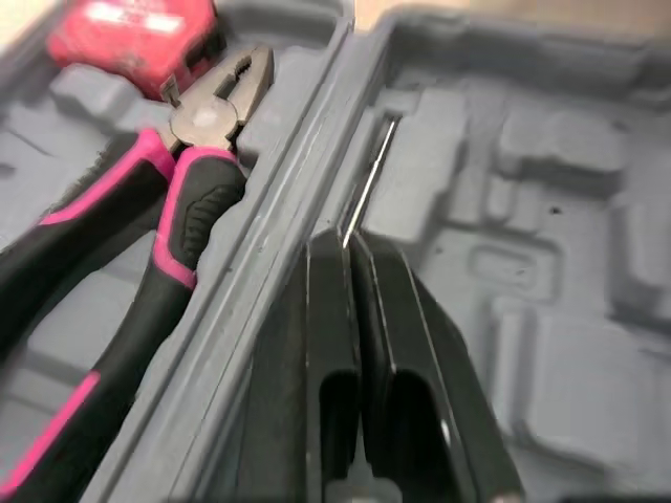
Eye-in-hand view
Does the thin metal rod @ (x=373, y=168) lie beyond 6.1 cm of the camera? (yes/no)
yes

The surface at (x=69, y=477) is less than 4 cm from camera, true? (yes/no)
no

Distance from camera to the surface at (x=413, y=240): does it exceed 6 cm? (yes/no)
yes

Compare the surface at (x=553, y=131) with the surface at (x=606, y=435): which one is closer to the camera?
Looks like the surface at (x=606, y=435).

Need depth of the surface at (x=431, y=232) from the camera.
It's about 11.5 cm away.

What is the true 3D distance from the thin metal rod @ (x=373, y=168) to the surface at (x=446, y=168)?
Estimated: 2.0 cm.

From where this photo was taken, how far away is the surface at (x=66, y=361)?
10.1 cm, roughly.

